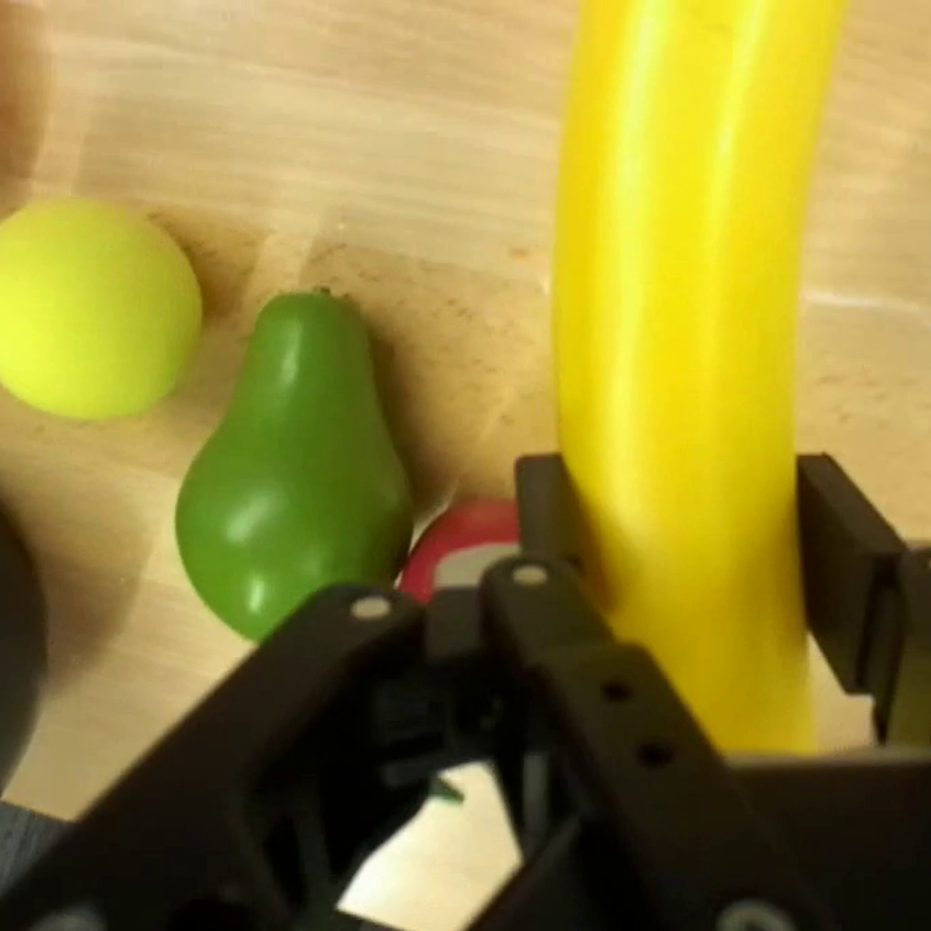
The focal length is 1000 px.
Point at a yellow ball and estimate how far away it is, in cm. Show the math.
Position in the image: (81, 289)
Edge pixels: (83, 200), (83, 418)
Span in the image = 418 − 200 = 218 px
Physical span ≈ 5.6 cm
Distance = focal length × physical span ÷ span in the image = 1000 × 5.6 ÷ 218 = 25.7 cm
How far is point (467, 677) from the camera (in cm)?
12.0
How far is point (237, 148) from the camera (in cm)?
28.1
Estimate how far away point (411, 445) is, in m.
0.303
